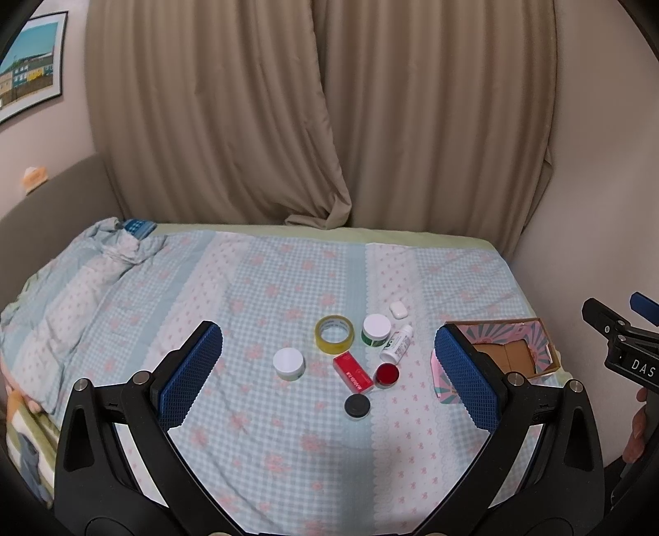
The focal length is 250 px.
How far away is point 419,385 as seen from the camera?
1.652ft

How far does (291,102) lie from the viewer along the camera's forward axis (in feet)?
2.441

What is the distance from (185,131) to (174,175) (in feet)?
0.756

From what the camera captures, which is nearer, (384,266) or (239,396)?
(239,396)

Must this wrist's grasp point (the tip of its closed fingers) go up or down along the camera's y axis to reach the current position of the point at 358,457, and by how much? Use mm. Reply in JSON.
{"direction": "down", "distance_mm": 362}

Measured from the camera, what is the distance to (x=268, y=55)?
0.625 m

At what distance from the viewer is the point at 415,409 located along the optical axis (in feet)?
1.498

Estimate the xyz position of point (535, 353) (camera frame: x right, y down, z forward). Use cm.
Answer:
(56.2, 26.8, 47.9)

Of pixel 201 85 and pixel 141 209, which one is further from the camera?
pixel 141 209

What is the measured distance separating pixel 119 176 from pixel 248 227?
0.758 metres

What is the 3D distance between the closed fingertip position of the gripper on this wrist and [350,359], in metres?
0.452

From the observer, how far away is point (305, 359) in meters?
0.565

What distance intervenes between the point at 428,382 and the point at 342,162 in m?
0.776

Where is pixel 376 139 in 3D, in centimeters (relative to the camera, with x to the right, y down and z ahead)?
(16.8, -40.6, 82.3)

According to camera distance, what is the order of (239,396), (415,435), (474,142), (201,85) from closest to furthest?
(415,435) → (239,396) → (201,85) → (474,142)

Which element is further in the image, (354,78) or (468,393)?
(354,78)

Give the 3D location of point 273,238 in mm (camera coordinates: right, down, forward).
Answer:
(-207, -62, 938)

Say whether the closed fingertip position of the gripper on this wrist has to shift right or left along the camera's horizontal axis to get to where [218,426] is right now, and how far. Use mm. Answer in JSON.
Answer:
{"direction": "left", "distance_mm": 233}

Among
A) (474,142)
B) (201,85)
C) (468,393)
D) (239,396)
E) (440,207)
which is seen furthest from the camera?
(440,207)

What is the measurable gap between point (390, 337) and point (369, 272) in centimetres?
24.5

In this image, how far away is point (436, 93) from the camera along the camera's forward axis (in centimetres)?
68.9

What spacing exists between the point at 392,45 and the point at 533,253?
992 millimetres

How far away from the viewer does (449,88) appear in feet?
2.259

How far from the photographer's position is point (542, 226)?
2.531ft

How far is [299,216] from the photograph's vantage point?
3.466ft

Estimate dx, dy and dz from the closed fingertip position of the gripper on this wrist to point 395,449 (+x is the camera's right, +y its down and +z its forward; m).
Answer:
(0.134, 0.356, 0.255)

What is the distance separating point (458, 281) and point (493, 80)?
77.4 cm
